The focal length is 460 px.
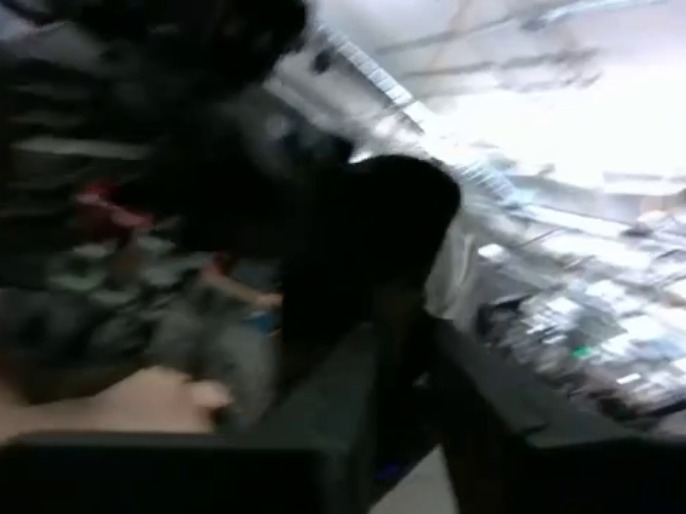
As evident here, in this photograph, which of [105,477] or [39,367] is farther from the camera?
[39,367]

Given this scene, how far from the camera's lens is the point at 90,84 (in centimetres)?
13.3

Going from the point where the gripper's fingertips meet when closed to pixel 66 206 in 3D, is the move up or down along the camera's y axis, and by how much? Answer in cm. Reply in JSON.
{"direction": "up", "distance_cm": 3.5}

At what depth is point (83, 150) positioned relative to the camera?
139 millimetres

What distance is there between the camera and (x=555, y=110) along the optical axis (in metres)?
3.556

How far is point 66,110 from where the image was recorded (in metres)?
0.132

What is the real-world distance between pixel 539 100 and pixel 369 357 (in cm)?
398.7

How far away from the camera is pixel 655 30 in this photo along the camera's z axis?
2.502 meters

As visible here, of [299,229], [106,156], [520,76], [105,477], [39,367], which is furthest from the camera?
[520,76]

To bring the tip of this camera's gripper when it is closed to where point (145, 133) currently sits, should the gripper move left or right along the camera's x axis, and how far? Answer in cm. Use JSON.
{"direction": "left", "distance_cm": 7.6}

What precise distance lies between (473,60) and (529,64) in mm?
459

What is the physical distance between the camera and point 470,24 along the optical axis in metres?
3.230

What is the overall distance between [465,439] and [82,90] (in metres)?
0.135

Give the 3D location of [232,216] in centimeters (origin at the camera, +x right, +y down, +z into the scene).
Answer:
(-4.1, -1.5, 17.1)

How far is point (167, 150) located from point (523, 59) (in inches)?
144.24

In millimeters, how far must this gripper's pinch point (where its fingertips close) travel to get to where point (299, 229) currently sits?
69

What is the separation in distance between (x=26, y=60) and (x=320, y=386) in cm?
11.8

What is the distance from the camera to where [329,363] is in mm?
80

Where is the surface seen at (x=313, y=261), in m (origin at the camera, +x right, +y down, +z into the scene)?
(-0.010, 0.002, 0.157)

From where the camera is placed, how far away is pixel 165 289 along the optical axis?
207.5cm

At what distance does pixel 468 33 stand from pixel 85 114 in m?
3.722

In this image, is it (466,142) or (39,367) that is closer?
(39,367)

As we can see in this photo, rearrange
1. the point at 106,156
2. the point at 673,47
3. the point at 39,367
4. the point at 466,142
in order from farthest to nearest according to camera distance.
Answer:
the point at 466,142
the point at 673,47
the point at 39,367
the point at 106,156

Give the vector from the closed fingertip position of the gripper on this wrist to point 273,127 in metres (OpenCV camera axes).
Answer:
(-0.039, -0.068, 0.065)

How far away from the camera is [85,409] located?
278 mm

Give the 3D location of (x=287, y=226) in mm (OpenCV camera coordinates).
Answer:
(-20, -11, 166)
